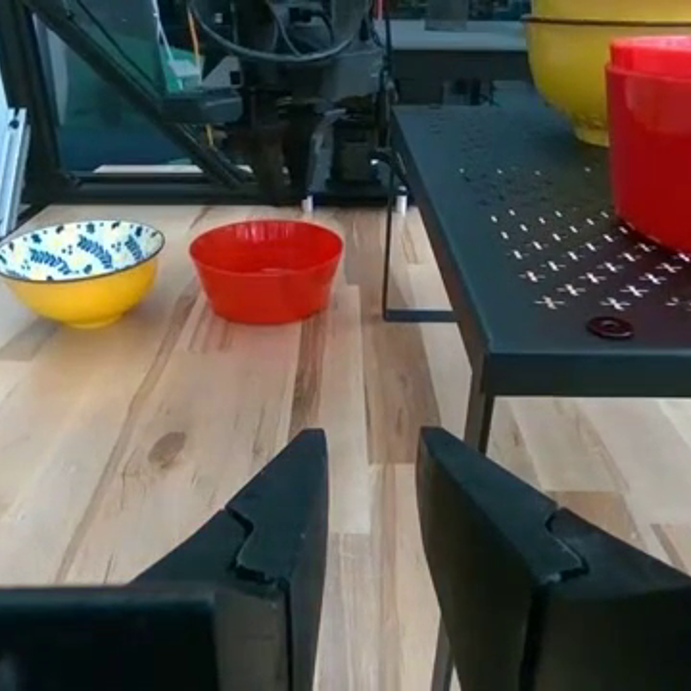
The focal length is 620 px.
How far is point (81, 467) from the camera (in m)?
0.333
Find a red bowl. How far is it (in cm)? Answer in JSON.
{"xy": [265, 260], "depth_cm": 53.4}
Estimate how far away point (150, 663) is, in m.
0.036
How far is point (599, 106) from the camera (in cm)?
27.7
